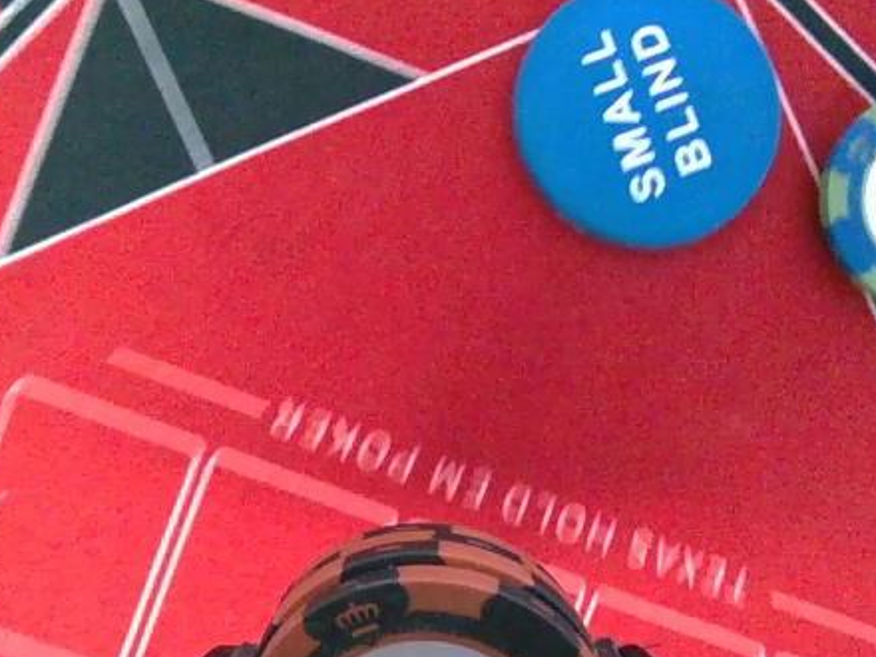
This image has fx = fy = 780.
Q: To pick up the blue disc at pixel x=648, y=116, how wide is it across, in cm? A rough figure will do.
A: 5 cm.
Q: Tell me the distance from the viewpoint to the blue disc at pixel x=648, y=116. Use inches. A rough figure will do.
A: 5 in.
